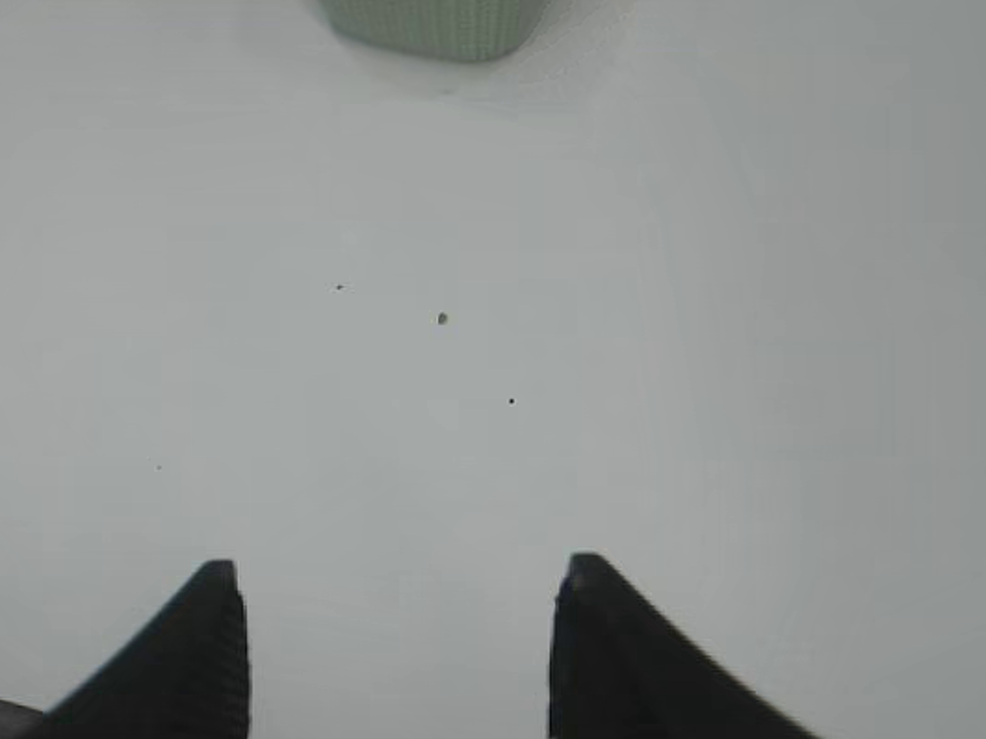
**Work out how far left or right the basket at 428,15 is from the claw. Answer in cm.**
Right by 3 cm.

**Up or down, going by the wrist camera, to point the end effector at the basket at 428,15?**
Up.

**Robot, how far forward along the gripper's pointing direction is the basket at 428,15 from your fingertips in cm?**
44 cm.

